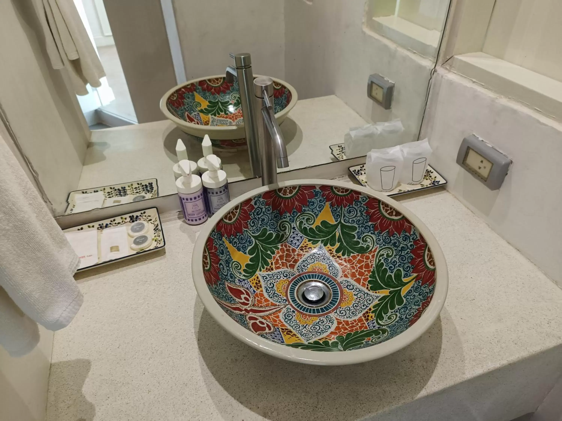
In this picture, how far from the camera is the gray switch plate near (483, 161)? approximately 85.0cm
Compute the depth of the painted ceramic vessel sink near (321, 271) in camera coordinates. approximately 81.8cm
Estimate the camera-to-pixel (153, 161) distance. approximately 92.9cm
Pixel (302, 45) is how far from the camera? approximately 95.0cm
